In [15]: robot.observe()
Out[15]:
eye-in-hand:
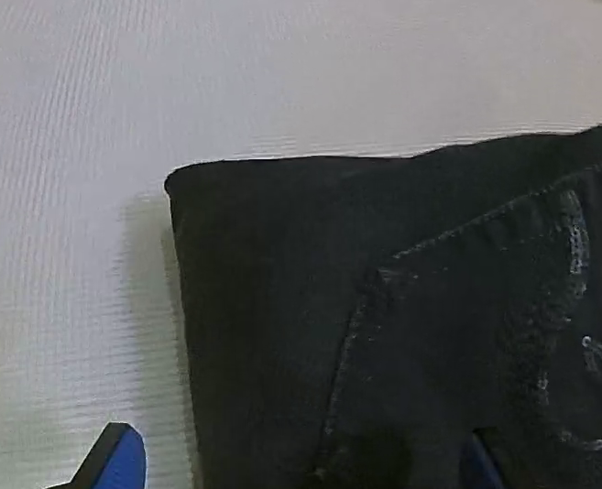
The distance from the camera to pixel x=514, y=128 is 30.2 cm.
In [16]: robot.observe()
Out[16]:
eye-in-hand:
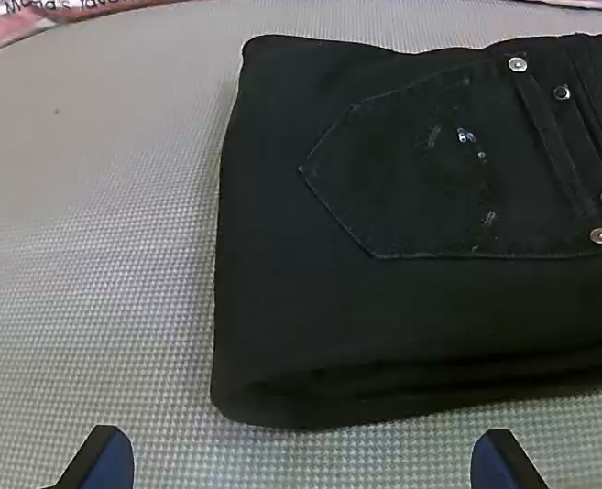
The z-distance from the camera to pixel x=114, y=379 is 22.3 cm.
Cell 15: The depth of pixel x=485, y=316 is 14.2 cm.
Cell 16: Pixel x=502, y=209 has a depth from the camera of 22.6 cm.
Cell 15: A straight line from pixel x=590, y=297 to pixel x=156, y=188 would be 17.2 cm long.
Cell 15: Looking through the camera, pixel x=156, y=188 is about 23.4 cm away.
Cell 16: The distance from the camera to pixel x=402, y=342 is 18.2 cm.
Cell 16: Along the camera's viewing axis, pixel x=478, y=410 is 19.5 cm out.
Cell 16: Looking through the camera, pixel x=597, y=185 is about 22.7 cm away.
